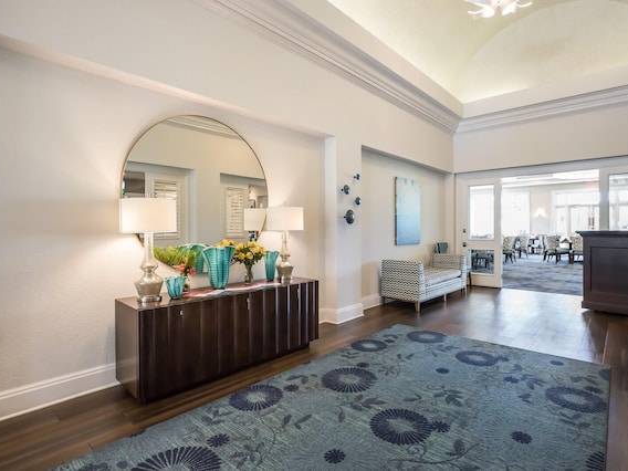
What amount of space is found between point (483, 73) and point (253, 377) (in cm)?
719

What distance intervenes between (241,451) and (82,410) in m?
1.30

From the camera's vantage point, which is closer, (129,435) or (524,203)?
(129,435)

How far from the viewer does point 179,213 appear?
324 centimetres

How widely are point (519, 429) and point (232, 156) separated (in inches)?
129

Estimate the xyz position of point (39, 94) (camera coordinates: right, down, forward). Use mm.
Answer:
(-1916, -985, 2523)

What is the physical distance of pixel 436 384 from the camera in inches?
110

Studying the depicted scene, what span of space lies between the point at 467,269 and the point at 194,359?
614cm

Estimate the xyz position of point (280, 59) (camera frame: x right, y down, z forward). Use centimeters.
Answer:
(-36, -192, 384)

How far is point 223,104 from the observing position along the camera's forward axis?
132 inches

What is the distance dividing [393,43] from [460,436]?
17.7 feet

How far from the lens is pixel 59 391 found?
262 cm

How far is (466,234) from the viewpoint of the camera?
768 centimetres

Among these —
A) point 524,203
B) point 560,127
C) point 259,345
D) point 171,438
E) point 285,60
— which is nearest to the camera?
point 171,438

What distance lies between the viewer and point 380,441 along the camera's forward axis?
2.05 meters

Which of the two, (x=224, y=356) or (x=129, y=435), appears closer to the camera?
(x=129, y=435)

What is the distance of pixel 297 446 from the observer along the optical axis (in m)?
2.03

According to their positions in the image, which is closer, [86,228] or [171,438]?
[171,438]

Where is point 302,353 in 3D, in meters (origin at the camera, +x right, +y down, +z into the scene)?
(-0.11, 1.20, 3.57)

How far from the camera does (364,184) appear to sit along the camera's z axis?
18.0 ft

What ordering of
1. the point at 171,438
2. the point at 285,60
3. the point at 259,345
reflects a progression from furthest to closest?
the point at 285,60
the point at 259,345
the point at 171,438

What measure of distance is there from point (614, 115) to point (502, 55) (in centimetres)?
227

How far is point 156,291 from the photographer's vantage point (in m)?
2.72
